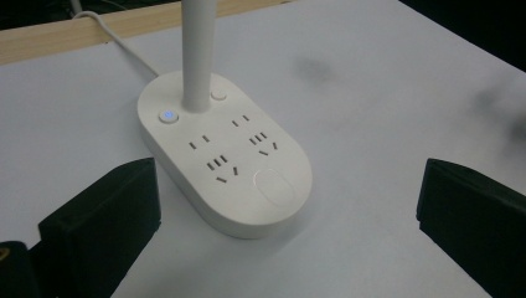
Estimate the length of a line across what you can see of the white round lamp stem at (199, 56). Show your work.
Actual span ≈ 1.9 cm
Endpoints: (184, 56), (211, 56)
Apparent span = 211 - 184 = 27 px
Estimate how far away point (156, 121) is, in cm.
22.2
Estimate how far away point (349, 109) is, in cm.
33.0
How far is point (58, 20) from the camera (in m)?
1.31
